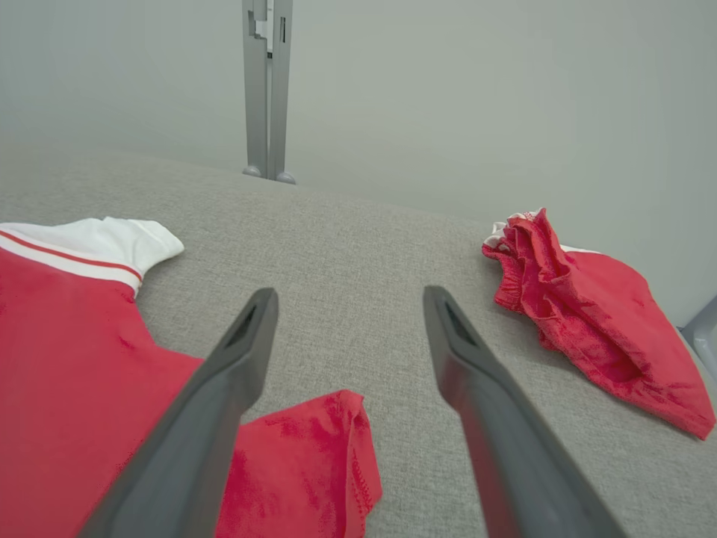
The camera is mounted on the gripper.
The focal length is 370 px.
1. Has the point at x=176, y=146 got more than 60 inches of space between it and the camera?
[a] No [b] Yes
a
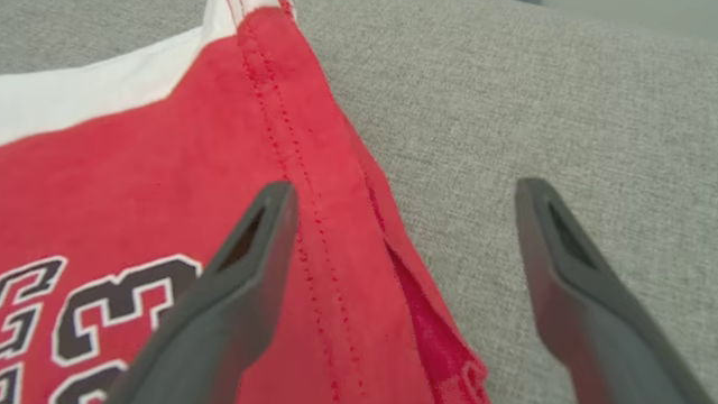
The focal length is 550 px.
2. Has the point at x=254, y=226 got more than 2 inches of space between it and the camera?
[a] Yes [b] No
a
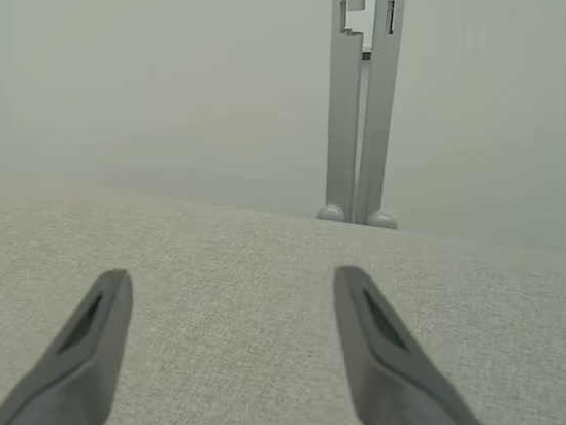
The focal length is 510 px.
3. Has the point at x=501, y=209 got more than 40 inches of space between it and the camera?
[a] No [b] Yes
a
